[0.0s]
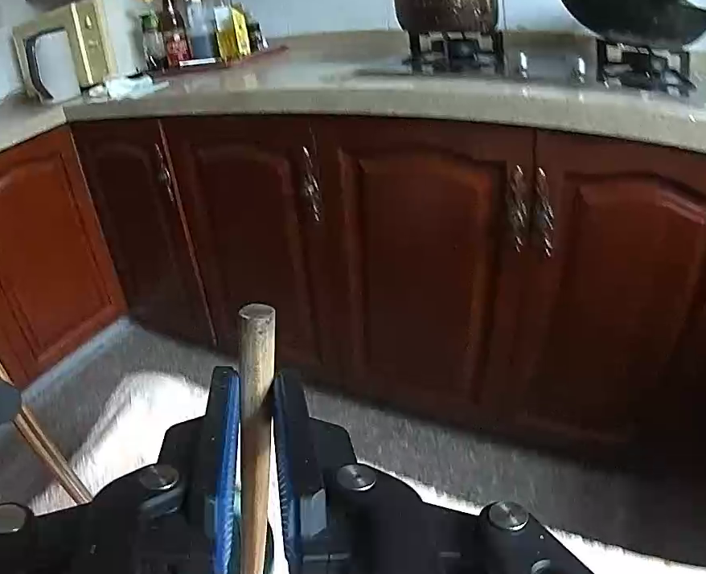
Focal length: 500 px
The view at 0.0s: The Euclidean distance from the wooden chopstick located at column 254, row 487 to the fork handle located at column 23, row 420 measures 135mm.
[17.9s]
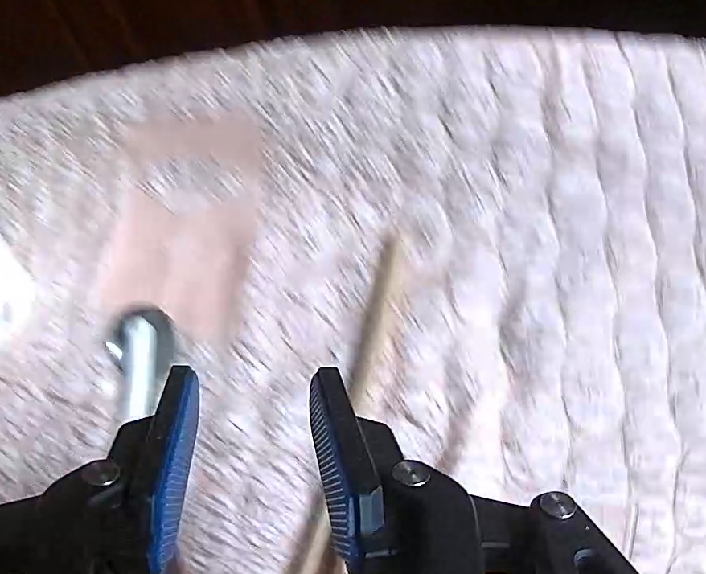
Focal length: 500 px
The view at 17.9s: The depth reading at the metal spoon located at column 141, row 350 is 240mm.
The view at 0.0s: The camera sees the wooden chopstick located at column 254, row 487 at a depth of 120mm.
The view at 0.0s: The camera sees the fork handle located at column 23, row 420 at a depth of 181mm.
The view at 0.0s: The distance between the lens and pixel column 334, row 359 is 1182mm.
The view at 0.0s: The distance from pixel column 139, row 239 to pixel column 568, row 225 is 1082mm.
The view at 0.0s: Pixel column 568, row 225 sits 751mm from the camera.
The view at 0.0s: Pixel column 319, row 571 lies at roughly 71mm from the camera.
